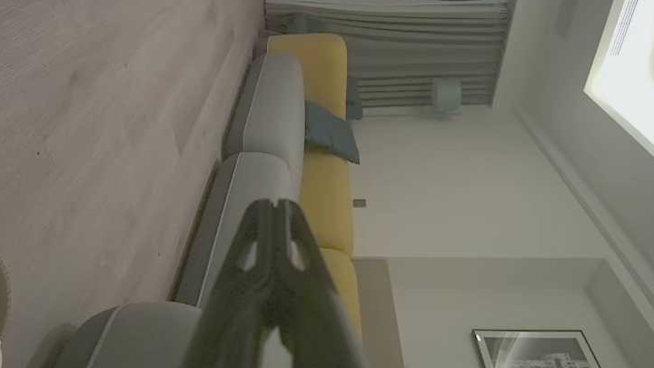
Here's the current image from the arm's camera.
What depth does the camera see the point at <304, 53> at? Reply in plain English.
I'd estimate 3.28 m.
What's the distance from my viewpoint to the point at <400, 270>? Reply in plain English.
Approximately 2.77 m.
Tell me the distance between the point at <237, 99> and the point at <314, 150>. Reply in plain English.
Roughly 0.77 m.
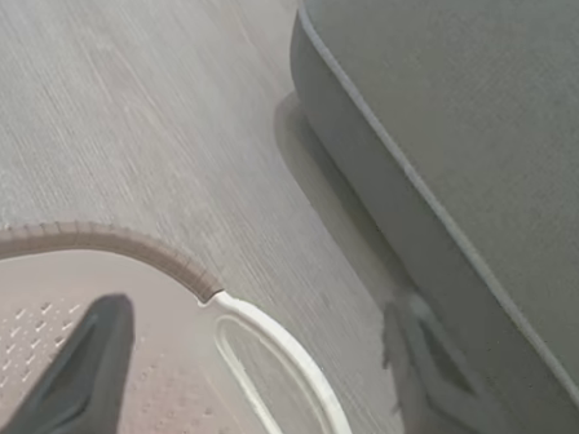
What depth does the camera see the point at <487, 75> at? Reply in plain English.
I'd estimate 0.45 m.
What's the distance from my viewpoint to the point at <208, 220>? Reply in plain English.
Approximately 0.54 m.
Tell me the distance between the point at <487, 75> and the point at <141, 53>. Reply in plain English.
Roughly 0.34 m.
